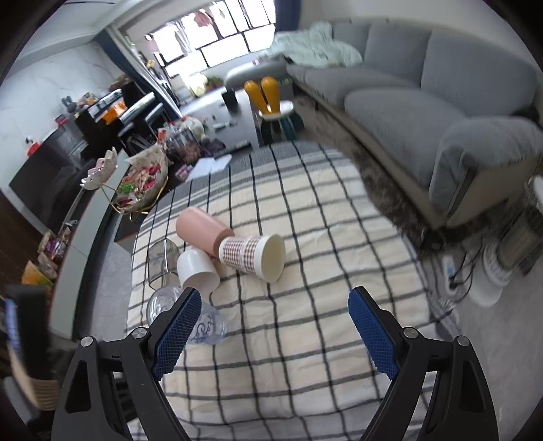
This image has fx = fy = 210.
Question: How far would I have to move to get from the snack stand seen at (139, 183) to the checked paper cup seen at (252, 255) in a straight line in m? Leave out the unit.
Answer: 0.679

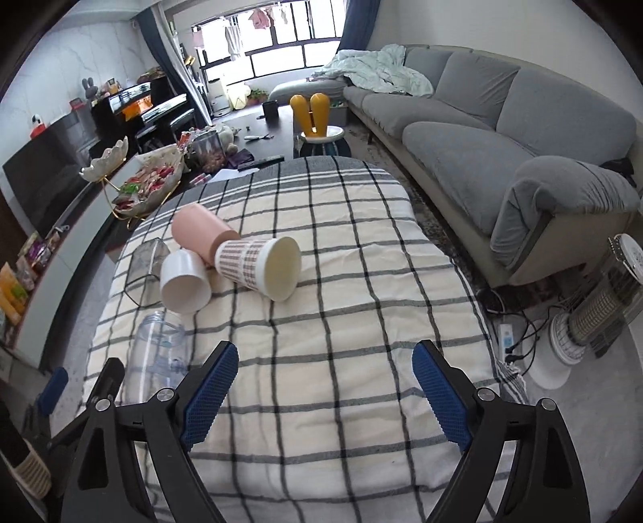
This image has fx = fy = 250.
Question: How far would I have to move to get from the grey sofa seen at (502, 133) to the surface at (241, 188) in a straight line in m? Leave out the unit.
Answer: 1.323

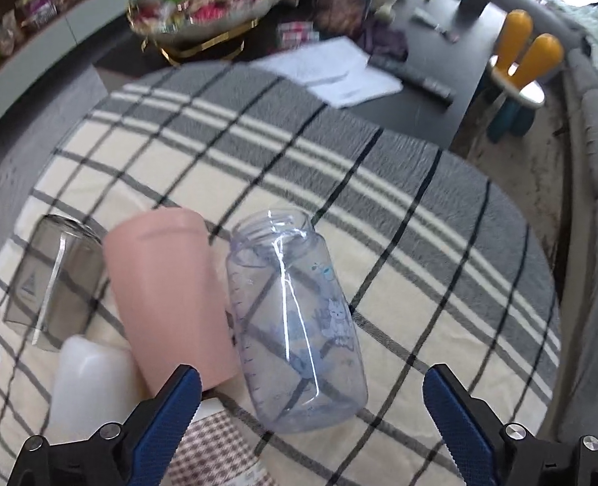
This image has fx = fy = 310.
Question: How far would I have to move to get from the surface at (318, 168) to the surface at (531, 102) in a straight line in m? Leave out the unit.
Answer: 1.037

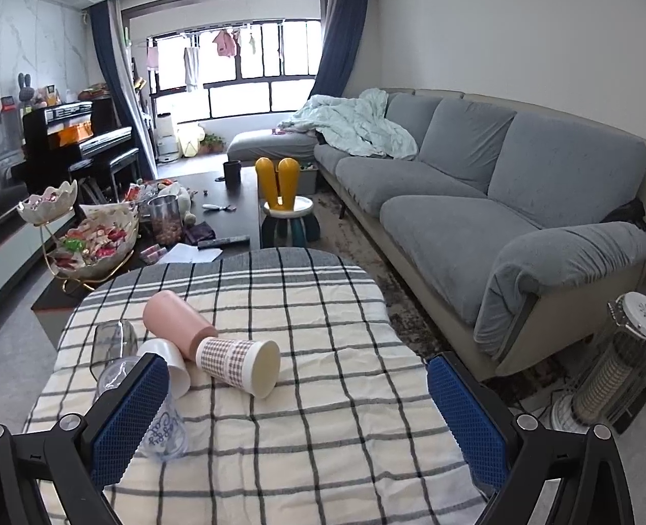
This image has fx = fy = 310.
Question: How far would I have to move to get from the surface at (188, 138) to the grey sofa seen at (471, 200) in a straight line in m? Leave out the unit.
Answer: 4.326

